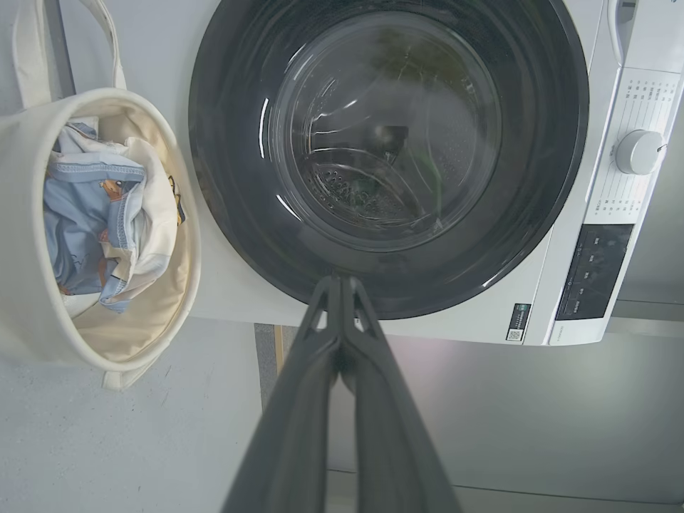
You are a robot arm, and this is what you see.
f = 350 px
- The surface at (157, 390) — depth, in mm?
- 843 millimeters.
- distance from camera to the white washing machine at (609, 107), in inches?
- 16.0 inches.
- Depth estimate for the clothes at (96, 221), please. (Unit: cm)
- 34.1 centimeters.
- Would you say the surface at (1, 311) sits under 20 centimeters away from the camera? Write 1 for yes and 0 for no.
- 0
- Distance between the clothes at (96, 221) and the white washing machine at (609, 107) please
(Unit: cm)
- 59.0 centimeters.
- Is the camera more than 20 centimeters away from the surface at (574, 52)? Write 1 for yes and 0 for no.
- 1
